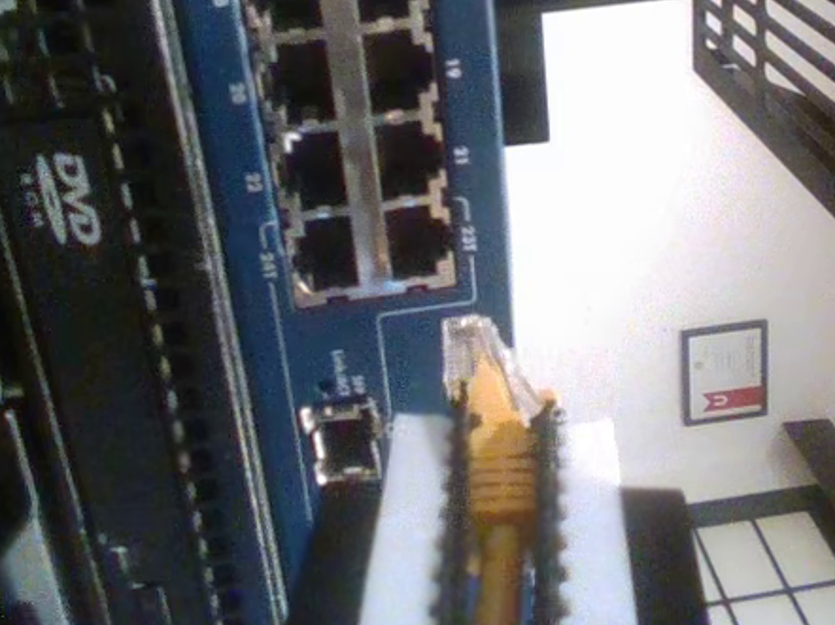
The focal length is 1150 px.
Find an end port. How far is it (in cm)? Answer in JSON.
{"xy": [418, 238], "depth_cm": 17.9}
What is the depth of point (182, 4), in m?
0.156
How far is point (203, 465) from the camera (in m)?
0.176
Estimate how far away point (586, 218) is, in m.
2.933
